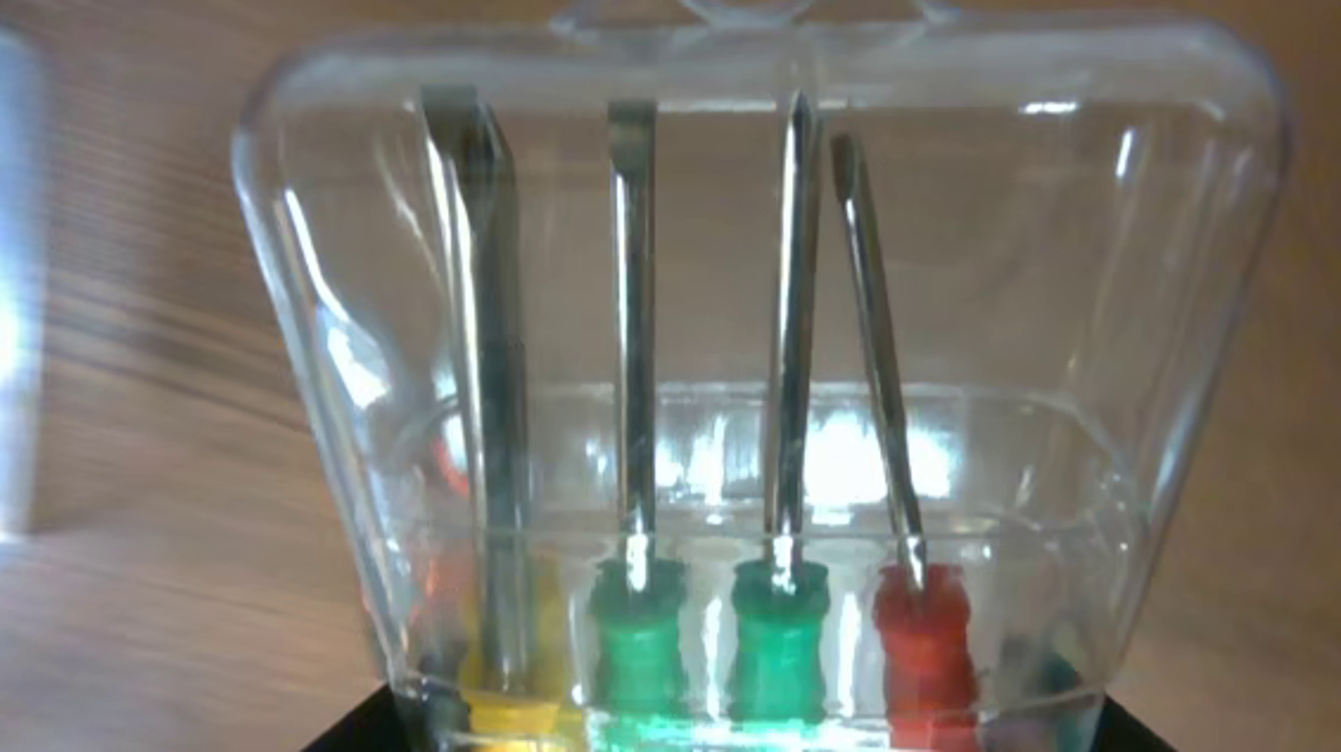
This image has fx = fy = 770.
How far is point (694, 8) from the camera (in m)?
0.20
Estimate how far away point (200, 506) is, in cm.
24.9
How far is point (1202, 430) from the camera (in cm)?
25.7
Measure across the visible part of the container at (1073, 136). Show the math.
Real size ≈ 28.9 cm
Opposite edges: (304, 397), (1206, 397)
Apparent size = 1206 − 304 = 902 px
